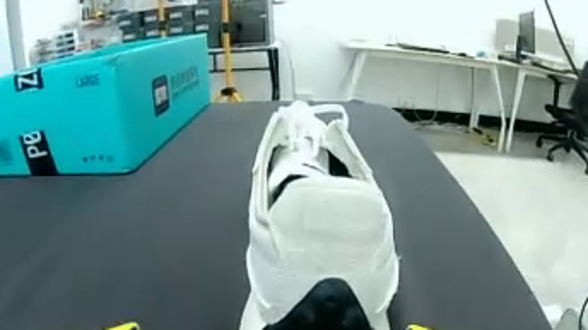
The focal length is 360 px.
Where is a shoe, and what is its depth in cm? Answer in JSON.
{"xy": [315, 233], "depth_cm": 14.4}
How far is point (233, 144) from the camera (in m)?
0.523
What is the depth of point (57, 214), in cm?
35.8
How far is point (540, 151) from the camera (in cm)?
262.9
